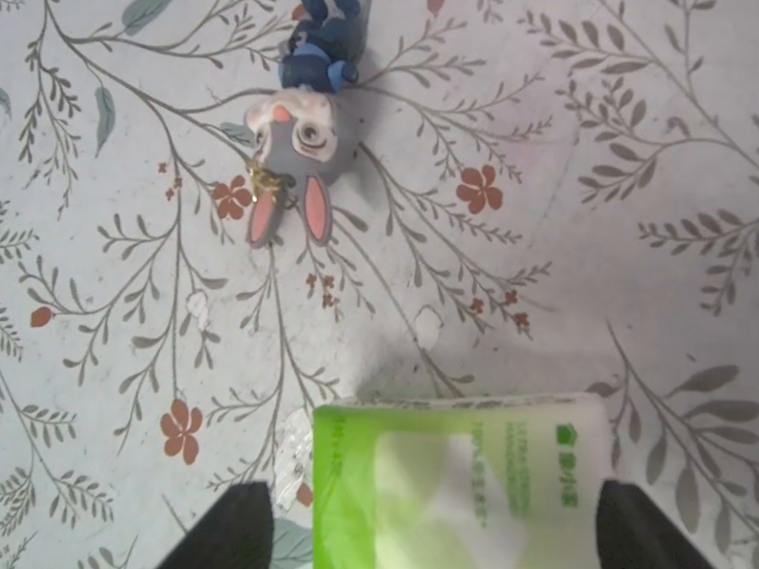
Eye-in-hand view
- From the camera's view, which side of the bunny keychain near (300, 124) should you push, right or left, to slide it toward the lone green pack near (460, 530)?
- left
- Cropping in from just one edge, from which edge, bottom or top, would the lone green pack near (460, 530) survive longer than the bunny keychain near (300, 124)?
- top
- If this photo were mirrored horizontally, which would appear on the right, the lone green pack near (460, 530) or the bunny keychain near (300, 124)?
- the bunny keychain
